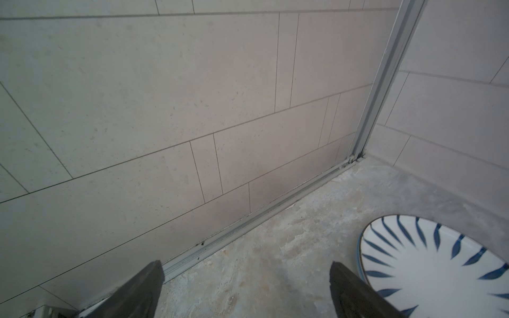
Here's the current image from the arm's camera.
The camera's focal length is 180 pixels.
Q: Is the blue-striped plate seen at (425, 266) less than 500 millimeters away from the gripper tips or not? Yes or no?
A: Yes.
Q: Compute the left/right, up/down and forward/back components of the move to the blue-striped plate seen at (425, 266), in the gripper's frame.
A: 263 millimeters right, then 145 millimeters down, then 107 millimeters forward.
